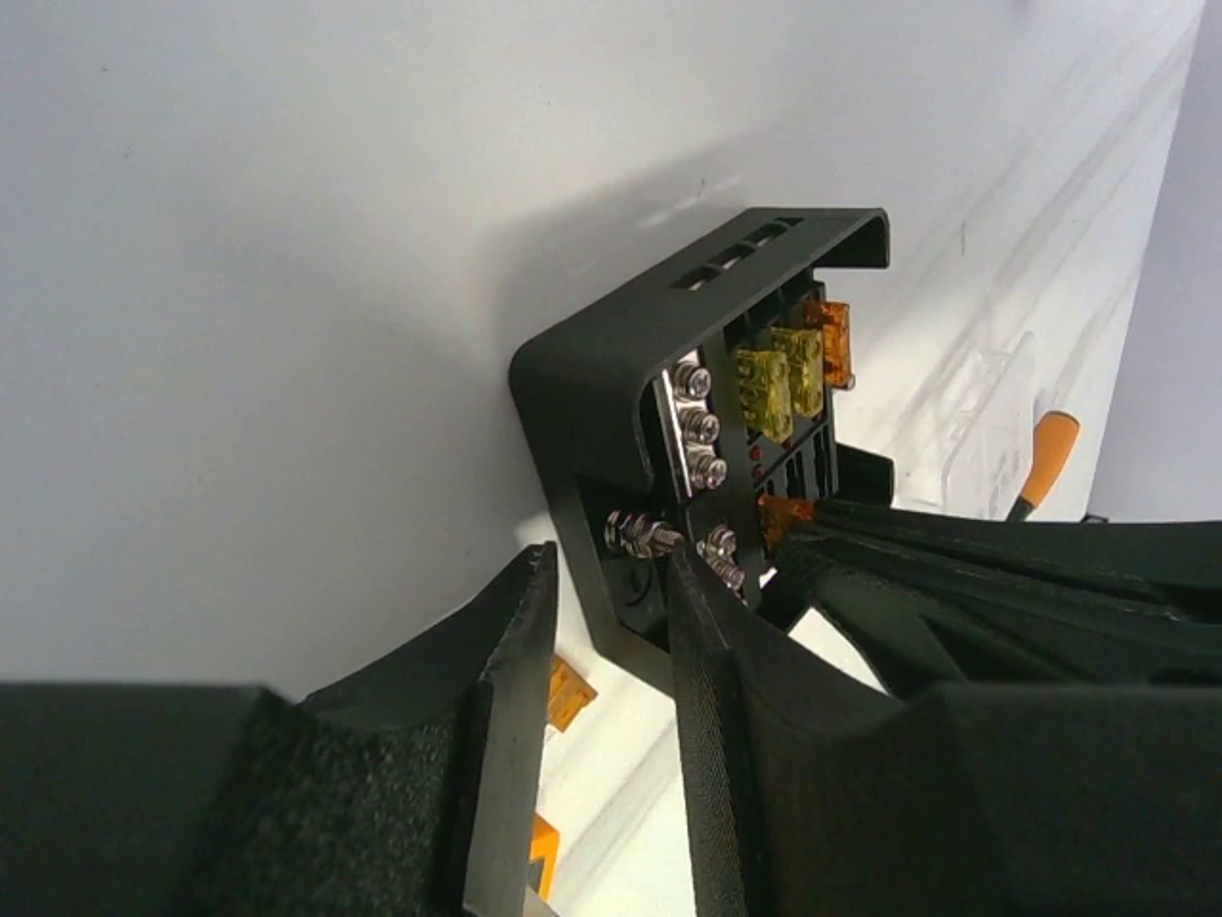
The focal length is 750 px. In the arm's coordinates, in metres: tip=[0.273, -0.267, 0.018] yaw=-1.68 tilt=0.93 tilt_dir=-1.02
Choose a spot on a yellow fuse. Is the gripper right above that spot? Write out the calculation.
Yellow fuse: at (760, 367)
Going straight down, the gripper lands at: (579, 551)
Gap right in the image ~ 0.032 m
Gap up in the image ~ 0.035 m
Image right, in the arm's axes = (cos(yaw), sin(yaw)) = (cos(-1.68), sin(-1.68)) = (-0.109, -0.994)
Image up, in the arm's axes = (-sin(yaw), cos(yaw)) = (0.994, -0.109)
Move = gap right * image right + gap up * image up = 0.032 * (-0.109, -0.994) + 0.035 * (0.994, -0.109) = (0.031, -0.036) m
New position = tip + move = (0.273, -0.267) + (0.031, -0.036) = (0.304, -0.303) m
Distance to move = sqrt(0.031**2 + (-0.036)**2) = 0.048 m
Lined up (within 0.02 m)? 0.048 >= 0.02, so no
